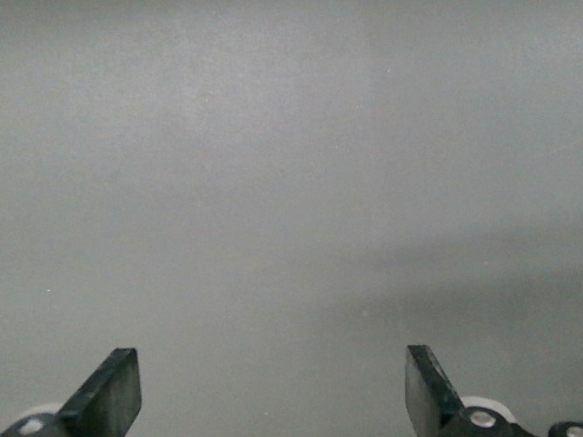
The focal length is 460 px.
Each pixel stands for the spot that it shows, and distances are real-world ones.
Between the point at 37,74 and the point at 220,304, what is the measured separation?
0.353m

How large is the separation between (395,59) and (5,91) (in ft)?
1.523

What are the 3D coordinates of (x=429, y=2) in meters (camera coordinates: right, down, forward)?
(0.156, -0.244, 0.502)

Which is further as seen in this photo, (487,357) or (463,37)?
(487,357)

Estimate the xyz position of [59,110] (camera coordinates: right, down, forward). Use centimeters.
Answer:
(-27.8, -13.0, 54.6)

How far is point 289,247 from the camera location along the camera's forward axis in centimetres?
55.5

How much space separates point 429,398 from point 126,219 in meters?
0.503

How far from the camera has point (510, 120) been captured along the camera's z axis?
1.692ft

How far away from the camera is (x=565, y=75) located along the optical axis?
504mm

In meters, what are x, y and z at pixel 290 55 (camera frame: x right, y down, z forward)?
(-0.001, -0.188, 0.520)

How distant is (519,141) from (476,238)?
12.3 centimetres

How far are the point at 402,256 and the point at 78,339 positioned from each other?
0.422m

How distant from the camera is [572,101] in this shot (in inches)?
20.01

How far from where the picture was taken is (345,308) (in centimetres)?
56.2

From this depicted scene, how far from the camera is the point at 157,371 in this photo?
0.590 meters

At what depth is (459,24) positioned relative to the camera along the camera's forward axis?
0.503 metres

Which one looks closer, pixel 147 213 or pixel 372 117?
pixel 372 117

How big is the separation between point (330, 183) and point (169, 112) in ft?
0.683

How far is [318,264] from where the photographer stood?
1.823ft

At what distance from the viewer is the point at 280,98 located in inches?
20.79
